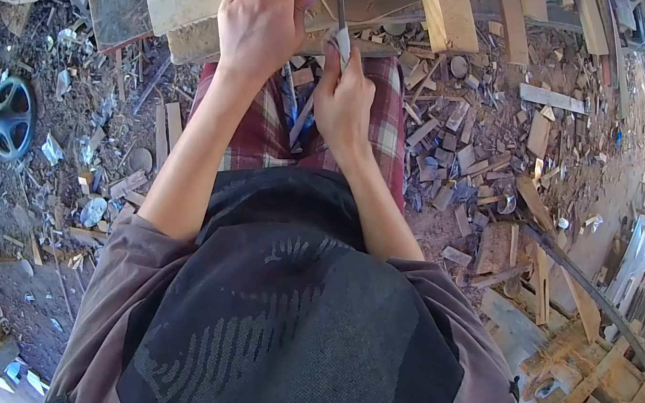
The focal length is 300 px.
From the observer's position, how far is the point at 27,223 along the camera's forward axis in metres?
0.860

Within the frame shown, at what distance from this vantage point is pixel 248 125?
431mm

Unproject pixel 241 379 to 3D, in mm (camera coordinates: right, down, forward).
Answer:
(-49, 123, 169)

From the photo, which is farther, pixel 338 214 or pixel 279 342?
pixel 338 214

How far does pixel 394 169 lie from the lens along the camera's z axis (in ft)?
1.585

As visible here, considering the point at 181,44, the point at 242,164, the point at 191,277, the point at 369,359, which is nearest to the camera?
the point at 369,359

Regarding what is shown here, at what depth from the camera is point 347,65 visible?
29.7cm

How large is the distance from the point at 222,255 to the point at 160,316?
0.284 feet

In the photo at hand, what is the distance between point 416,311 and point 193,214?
0.243 metres

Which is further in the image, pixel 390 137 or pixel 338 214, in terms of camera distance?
pixel 390 137

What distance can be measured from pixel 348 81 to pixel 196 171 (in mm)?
184

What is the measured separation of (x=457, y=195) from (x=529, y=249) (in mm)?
617

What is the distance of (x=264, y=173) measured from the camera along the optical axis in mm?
409

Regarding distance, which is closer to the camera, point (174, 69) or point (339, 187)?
point (339, 187)

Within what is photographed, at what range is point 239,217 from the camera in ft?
1.156

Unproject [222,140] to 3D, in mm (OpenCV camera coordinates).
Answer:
(-100, -62, 282)

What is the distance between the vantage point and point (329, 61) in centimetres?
29.6

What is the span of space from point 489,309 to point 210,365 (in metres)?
1.592

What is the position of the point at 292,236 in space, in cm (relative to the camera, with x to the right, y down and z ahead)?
(-3.0, 3.7, 30.6)

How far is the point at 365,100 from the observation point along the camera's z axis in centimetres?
31.4

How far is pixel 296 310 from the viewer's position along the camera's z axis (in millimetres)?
238

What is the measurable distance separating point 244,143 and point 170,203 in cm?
17.8

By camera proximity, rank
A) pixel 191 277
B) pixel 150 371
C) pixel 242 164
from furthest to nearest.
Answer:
1. pixel 242 164
2. pixel 191 277
3. pixel 150 371
